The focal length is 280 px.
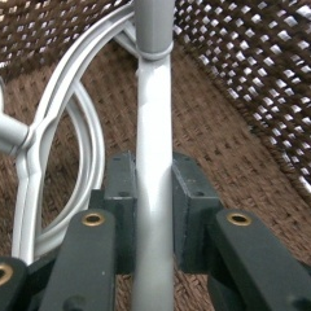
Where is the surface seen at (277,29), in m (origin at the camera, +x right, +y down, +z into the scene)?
(0.085, -0.089, 0.206)

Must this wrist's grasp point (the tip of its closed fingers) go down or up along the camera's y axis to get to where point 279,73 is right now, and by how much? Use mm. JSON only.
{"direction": "up", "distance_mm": 69}

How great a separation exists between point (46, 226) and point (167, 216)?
0.153 meters

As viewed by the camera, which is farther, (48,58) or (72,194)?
(48,58)

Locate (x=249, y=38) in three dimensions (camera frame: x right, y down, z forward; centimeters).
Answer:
(7.3, -9.3, 23.0)

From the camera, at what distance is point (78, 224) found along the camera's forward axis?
0.221 ft

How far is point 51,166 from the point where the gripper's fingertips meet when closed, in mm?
148

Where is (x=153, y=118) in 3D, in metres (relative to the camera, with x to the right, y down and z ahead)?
(-0.001, -0.015, 0.112)

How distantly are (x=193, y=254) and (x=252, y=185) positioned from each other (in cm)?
17.6

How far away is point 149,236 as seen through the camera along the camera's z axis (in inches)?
3.52

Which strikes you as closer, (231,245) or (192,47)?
(231,245)

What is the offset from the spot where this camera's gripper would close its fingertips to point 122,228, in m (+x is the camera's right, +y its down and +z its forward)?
(-0.007, 0.013, -0.036)

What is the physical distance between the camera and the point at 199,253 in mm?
81

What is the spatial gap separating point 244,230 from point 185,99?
0.219 meters

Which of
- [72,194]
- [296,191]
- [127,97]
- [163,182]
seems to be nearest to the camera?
[163,182]

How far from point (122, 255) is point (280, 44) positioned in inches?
7.69

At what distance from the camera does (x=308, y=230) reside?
0.232 m

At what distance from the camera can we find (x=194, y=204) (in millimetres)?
78

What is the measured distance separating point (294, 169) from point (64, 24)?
252 mm

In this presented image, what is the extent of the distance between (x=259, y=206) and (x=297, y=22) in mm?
135

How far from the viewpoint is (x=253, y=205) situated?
23.5 cm

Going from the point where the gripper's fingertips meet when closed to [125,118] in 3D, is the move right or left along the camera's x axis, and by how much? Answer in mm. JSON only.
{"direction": "left", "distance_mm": 26}

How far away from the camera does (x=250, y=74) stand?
0.246 meters

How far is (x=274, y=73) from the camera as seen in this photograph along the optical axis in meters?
0.225

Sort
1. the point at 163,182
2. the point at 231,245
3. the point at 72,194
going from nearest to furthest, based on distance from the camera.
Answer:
the point at 231,245 < the point at 163,182 < the point at 72,194

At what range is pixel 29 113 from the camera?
25.0cm

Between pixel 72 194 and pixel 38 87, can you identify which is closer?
pixel 72 194
